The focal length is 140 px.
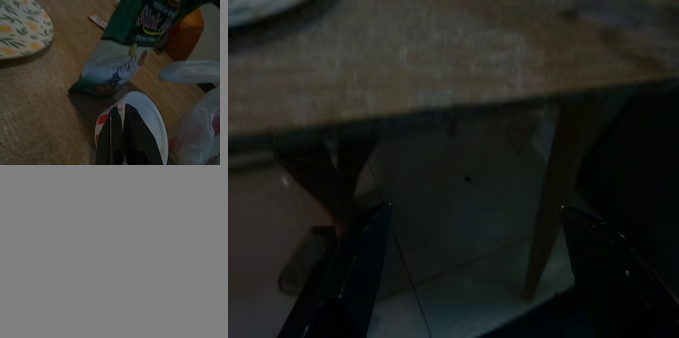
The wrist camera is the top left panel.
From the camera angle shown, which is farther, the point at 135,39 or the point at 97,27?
the point at 97,27

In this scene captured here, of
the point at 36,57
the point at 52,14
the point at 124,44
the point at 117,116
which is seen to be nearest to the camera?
the point at 117,116

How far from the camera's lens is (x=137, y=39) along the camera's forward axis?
140 mm

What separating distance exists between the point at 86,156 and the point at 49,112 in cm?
6.0

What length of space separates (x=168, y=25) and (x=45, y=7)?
24.9cm

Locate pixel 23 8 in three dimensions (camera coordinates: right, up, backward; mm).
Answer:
(-140, 117, -227)

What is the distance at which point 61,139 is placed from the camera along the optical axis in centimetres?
13.7

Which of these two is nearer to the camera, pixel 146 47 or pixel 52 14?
pixel 146 47

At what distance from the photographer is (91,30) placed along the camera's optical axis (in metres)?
0.32

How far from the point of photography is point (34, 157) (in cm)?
11.8

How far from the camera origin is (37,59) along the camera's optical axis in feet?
0.60

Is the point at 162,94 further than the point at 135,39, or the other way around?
the point at 162,94

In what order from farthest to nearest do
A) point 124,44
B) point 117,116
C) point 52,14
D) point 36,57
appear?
point 52,14 → point 36,57 → point 124,44 → point 117,116

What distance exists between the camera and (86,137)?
0.496 ft

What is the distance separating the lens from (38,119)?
0.449 feet

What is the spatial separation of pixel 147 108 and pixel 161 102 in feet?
0.60

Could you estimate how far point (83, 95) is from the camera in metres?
0.19

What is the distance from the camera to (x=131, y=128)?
7.4cm

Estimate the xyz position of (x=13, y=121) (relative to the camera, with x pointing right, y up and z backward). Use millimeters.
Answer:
(-87, -37, -126)

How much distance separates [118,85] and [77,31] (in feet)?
0.53

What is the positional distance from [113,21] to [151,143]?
0.10m

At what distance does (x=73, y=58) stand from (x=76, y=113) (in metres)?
0.10

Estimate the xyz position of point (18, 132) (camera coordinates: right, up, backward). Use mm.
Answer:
(-80, -45, -123)
